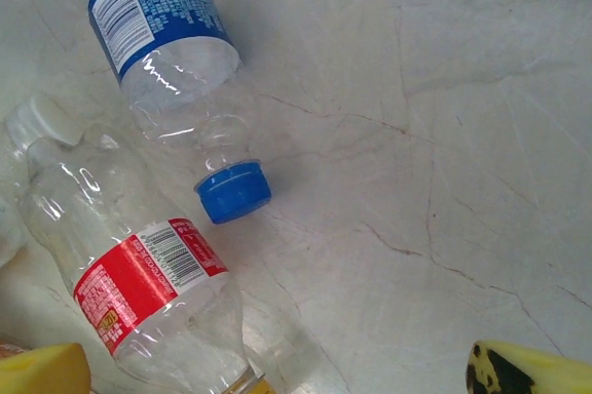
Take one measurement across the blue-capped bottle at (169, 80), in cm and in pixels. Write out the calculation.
Real span: about 5.2 cm
Edge pixels: (129, 101), (234, 48)
Span in pixels = sqrt((234 - 129)^2 + (101 - 48)^2) = 118 px
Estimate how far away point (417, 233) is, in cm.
17.7
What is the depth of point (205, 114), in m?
0.17
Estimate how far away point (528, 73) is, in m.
0.17
